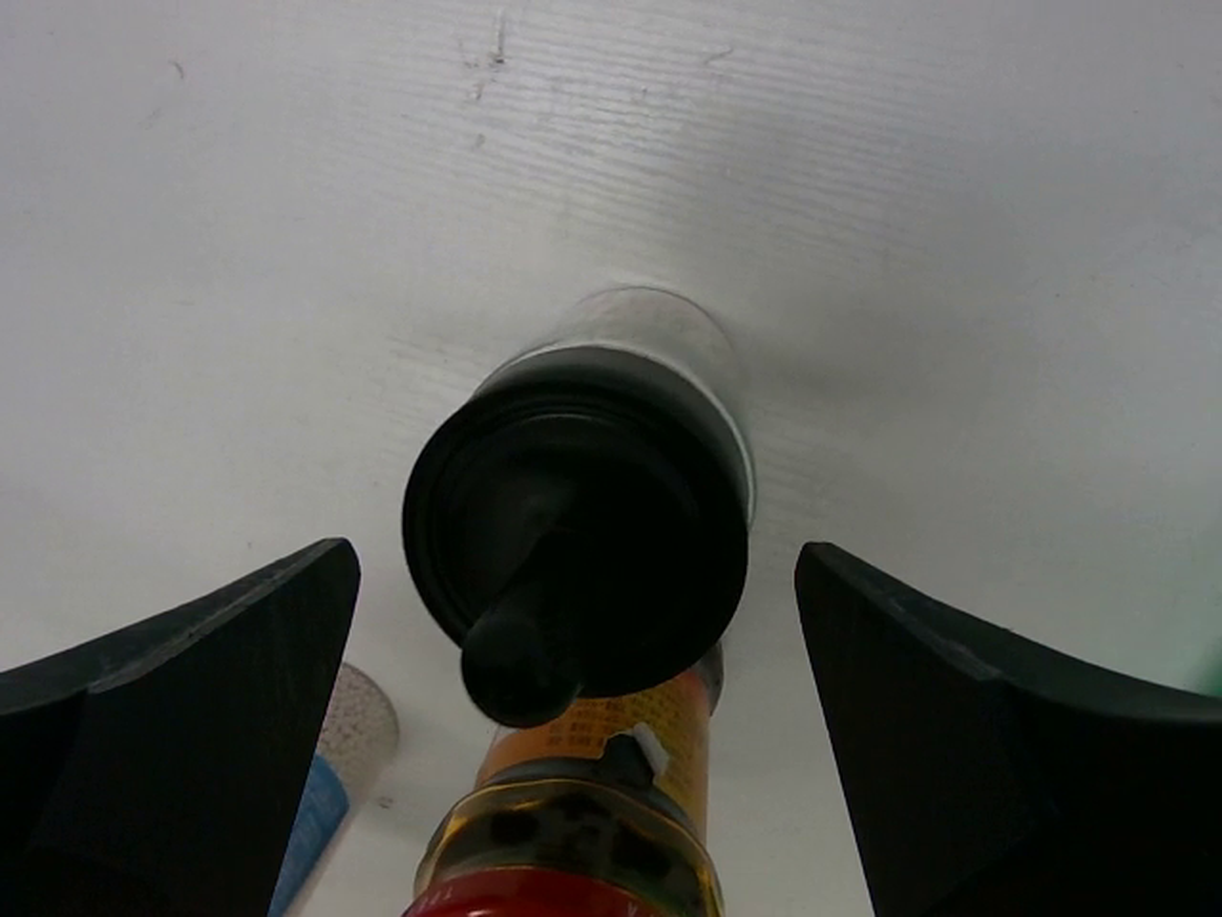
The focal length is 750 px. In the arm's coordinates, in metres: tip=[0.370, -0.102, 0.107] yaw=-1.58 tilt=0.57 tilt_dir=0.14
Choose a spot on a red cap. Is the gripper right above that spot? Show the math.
Red cap: at (524, 889)
Spot straight below the gripper: (576, 555)
Offset right in the image: about -0.005 m
Offset up in the image: about -0.047 m
Image right, in the arm's axes = (cos(yaw), sin(yaw)) = (cos(-1.58), sin(-1.58)) = (-0.009, -1.000)
Image up, in the arm's axes = (-sin(yaw), cos(yaw)) = (1.000, -0.009)
Move = offset right * image right + offset up * image up = -0.005 * (-0.009, -1.000) + (-0.047) * (1.000, -0.009) = (-0.047, 0.005) m
New position = tip + move = (0.370, -0.102) + (-0.047, 0.005) = (0.323, -0.097) m
Distance to move = sqrt((-0.047)^2 + 0.005^2) = 0.047 m
Lined up (within 0.02 m)? 0.047 >= 0.02, so no
